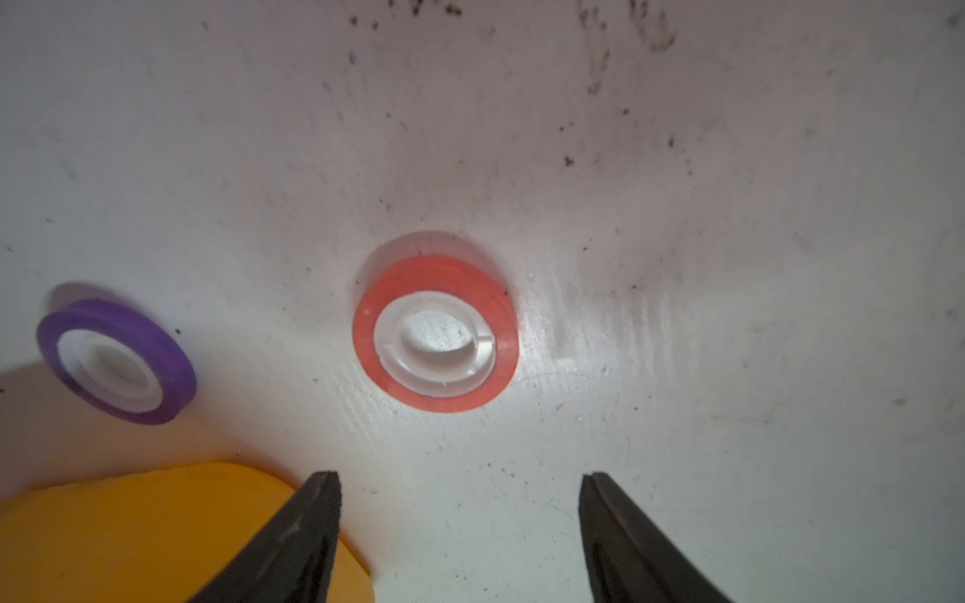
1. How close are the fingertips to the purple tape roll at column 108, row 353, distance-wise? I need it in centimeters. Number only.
15.8
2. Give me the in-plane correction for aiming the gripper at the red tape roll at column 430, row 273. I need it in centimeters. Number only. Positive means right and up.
-1.3, 4.9
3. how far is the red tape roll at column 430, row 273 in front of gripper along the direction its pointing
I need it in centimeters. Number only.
3.3
